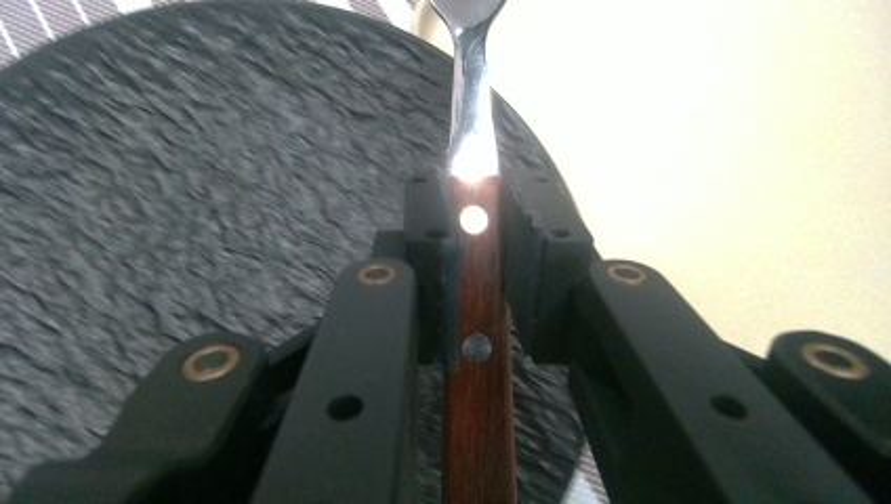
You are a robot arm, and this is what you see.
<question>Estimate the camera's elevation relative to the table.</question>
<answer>156 mm</answer>
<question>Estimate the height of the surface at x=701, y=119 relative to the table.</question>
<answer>0 mm</answer>
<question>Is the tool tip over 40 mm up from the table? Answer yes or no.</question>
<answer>Yes</answer>
